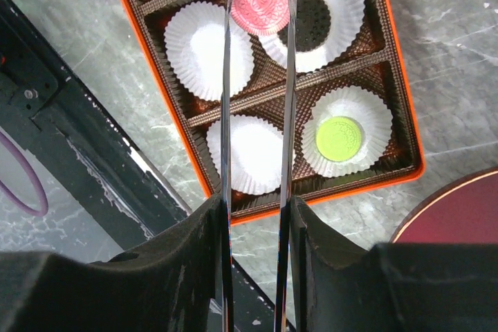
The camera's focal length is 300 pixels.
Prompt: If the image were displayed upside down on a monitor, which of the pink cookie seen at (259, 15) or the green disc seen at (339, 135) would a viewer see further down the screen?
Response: the pink cookie

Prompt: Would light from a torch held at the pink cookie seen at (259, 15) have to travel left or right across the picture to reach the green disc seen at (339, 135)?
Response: right

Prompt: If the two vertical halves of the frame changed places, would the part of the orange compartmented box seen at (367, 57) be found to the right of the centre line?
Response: no

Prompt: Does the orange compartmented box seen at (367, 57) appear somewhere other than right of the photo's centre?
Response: no

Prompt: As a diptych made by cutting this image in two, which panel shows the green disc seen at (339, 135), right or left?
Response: right

